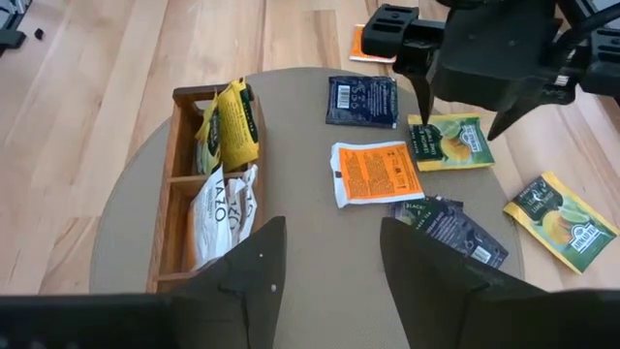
To touch the wooden tray at (169, 270), the robot must shift its gripper 11.0 cm left, 8.6 cm down and 9.0 cm forward.
To touch the dark blue packet at (362, 106), the robot must shift its gripper 4.8 cm right, 0.8 cm up and 24.5 cm forward.
To reach the yellow-green lemon packet at (563, 222), the hand has to go right.
In the pointing direction, the distance still to close between the jaws and the orange-and-white packet at (375, 178) is 18.0 cm.
The side-to-side move that centers the gripper on the orange-and-white packet at (375, 178) is 5.3 cm right.
